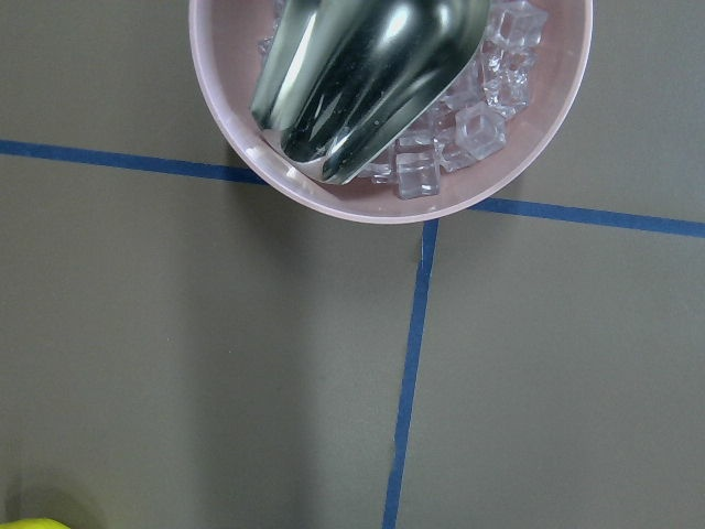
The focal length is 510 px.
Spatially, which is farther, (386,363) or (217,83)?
(386,363)

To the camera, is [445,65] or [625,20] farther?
[625,20]

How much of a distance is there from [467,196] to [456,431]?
0.633 ft

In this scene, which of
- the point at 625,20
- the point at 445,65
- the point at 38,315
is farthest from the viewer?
the point at 38,315

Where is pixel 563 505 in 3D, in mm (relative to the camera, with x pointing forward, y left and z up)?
(382, -158, -182)

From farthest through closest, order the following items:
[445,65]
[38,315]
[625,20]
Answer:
[38,315] > [625,20] > [445,65]

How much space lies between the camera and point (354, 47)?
271 mm

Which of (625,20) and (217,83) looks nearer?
(217,83)

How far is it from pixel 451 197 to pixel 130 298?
0.24 meters

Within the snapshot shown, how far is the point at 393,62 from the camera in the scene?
27.1cm

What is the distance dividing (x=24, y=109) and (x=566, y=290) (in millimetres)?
407

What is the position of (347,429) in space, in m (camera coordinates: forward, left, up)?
(0.380, 0.005, -0.124)

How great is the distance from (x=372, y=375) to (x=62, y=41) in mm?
323

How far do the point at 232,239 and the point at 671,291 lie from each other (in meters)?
0.32

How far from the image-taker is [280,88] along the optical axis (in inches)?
11.11

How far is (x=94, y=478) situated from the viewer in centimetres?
39.1

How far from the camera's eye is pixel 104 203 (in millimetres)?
367

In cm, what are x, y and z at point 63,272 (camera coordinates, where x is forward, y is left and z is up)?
(37.3, 21.3, -0.7)

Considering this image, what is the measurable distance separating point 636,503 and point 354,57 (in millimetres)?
375

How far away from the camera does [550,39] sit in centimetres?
28.6

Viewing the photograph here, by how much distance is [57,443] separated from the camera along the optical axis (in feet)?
1.27

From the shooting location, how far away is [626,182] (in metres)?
0.35

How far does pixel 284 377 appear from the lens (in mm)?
377
